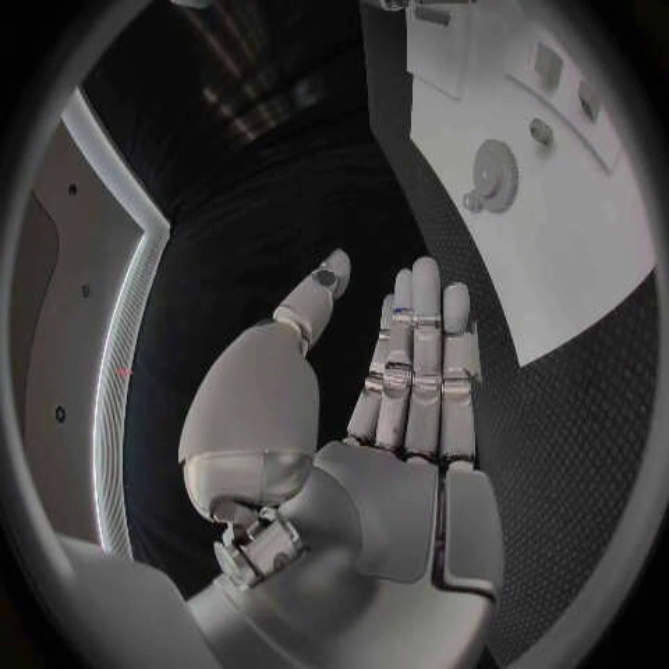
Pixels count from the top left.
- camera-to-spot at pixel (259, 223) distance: 1109mm
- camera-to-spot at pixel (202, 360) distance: 885mm
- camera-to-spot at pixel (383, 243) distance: 854mm
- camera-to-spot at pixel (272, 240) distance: 1037mm
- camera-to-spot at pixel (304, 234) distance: 997mm
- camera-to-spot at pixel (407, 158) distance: 351mm
